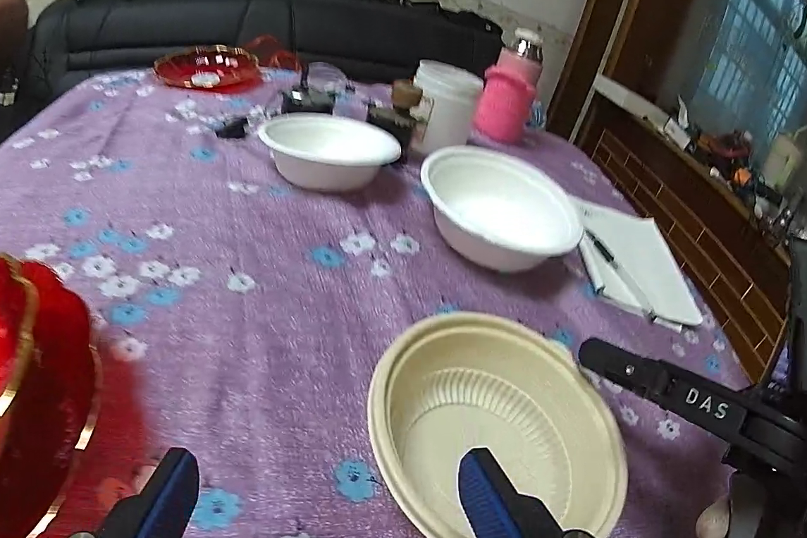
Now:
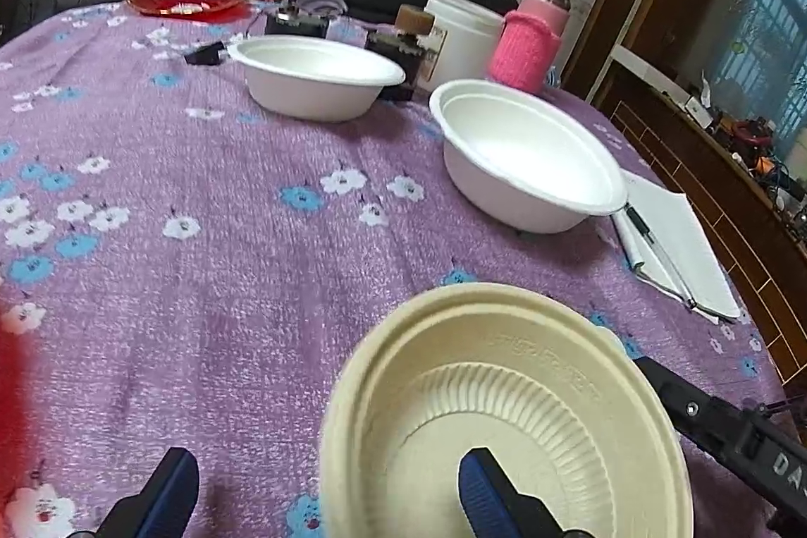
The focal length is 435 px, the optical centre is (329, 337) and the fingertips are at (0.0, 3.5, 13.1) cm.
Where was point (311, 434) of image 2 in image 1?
[348, 421]
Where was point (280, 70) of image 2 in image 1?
[300, 153]
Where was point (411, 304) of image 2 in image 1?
[411, 329]
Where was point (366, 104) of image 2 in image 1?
[370, 177]
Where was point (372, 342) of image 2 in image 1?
[386, 358]
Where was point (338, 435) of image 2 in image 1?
[368, 421]
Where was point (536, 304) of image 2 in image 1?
[505, 327]
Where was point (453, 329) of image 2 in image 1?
[444, 345]
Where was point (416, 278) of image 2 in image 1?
[415, 312]
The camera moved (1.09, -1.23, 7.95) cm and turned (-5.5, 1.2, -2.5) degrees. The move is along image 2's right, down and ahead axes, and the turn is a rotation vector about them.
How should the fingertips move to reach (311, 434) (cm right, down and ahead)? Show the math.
In image 1: (348, 421)
Lens distortion: small
With the camera's turn undone = (348, 421) rotated by (5.5, -1.2, 2.5) degrees = (336, 379)
Disparity in y = 379 - 434 = -55 px
Pixels from centre = 379 - 337 = 42 px
Depth = (focal length · move down - pixels from centre · move ahead) / disparity = (435 · (-1.23) - 42 · 7.95) / (-55) = (-535.05 - 333.9) / (-55) = -868.95 / (-55) = 15.8 cm
Right of the camera = (x - centre x) · depth / focal length = (311 - 329) · 15.8 / 435 = -0.7 cm
Down from the camera = (y - centre y) · depth / focal length = (434 - 337) · 15.8 / 435 = 3.5 cm
Offset = (right, down, depth) - fingertips = (-0.7, 3.5, 15.8) - (0.0, 3.5, 13.1) = (-0.7, 0.0, 2.7) cm
Would the fingertips close on that exact spot? no
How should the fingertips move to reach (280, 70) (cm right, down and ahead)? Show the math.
In image 1: (300, 153)
Lens distortion: too large to triangulate
Estimated depth ≈ 23.5 cm
Right of the camera ≈ -3.1 cm
Down from the camera ≈ -16.9 cm
Offset = (right, down, depth) - fingertips = (-3.1, -16.9, 23.5) - (0.0, 3.5, 13.1) = (-3.1, -20.4, 10.4) cm
Would the fingertips close on that exact spot? no
